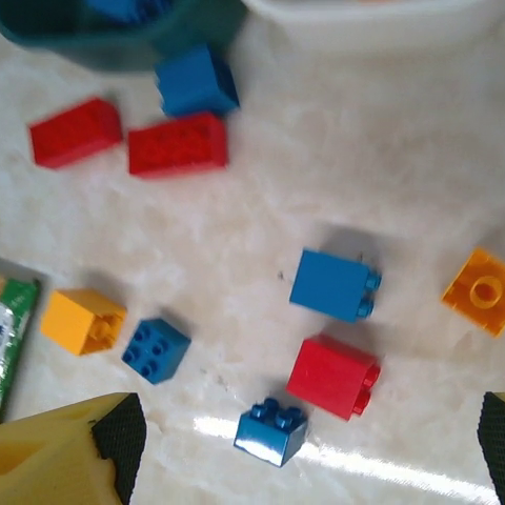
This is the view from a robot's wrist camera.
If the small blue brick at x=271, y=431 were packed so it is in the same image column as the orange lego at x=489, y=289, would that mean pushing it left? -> no
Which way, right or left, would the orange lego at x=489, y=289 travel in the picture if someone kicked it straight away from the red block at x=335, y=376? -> right
